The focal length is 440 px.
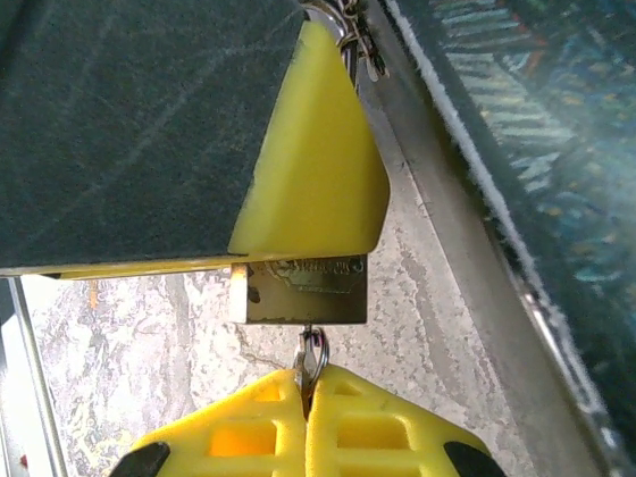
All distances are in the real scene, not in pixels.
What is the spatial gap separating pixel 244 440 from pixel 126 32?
0.208 ft

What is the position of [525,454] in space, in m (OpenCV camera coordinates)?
(0.050, 0.052, 0.110)

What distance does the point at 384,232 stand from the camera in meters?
0.147

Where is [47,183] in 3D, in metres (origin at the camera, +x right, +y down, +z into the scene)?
(-0.031, -0.006, 0.049)

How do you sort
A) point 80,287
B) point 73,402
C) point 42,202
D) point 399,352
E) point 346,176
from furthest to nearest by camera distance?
1. point 80,287
2. point 73,402
3. point 399,352
4. point 346,176
5. point 42,202

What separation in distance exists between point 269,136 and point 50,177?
0.089 ft

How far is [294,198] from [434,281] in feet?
0.278

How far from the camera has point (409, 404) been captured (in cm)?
7.6

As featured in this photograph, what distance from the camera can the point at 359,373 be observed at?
0.427ft

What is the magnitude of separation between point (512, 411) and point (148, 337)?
4.68 inches

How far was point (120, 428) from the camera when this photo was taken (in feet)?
0.479

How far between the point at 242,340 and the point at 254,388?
65 millimetres

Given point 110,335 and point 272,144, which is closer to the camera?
point 272,144

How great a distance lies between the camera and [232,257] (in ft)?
0.192

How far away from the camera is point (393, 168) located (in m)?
0.157

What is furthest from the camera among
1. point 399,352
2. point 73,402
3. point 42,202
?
point 73,402

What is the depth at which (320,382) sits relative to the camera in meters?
0.085

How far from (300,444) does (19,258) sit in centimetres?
4.4

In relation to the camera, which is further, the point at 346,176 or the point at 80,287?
the point at 80,287

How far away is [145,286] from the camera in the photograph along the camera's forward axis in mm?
168

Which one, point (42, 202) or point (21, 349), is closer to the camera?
point (42, 202)

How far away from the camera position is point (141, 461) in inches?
2.36

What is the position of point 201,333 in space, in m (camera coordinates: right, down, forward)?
(-0.040, 0.033, 0.152)
